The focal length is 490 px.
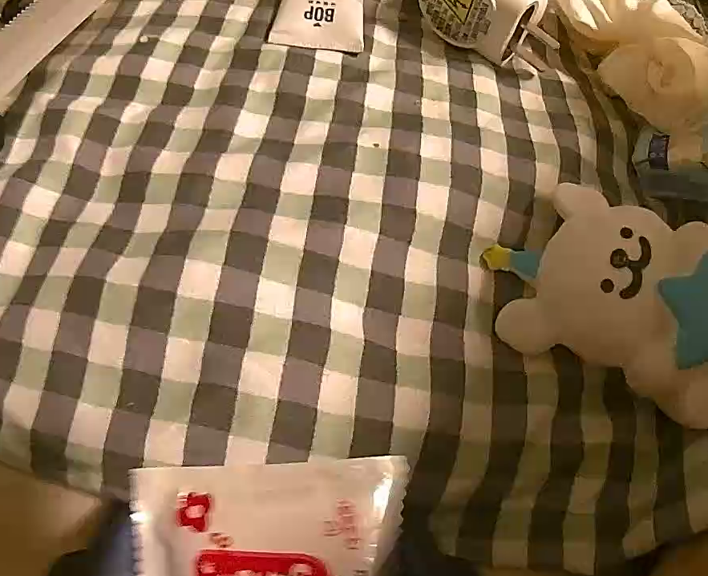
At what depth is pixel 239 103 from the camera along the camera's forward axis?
144 mm

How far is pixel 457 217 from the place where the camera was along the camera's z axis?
0.139 meters

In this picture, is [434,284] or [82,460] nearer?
[82,460]

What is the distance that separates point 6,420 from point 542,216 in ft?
0.518

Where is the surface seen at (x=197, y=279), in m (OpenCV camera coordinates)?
(-0.037, -0.003, 0.114)

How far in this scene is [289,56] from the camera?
155mm

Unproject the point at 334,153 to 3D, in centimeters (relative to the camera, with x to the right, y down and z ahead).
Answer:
(-0.5, -3.9, 14.0)

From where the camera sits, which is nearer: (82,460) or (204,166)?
(82,460)

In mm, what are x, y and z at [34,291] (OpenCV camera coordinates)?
(-79, -2, 106)

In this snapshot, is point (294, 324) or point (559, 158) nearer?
point (294, 324)

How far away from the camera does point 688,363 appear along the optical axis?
0.097 m

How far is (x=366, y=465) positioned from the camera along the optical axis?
0.096m

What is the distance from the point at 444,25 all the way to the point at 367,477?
16.2cm

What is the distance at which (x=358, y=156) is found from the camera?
0.141m

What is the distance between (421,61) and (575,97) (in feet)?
0.201

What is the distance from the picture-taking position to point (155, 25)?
154 mm

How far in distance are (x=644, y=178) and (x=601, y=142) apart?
20 mm

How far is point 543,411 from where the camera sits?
0.121 metres

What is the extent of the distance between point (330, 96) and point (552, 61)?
101 millimetres

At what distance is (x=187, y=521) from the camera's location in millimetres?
87
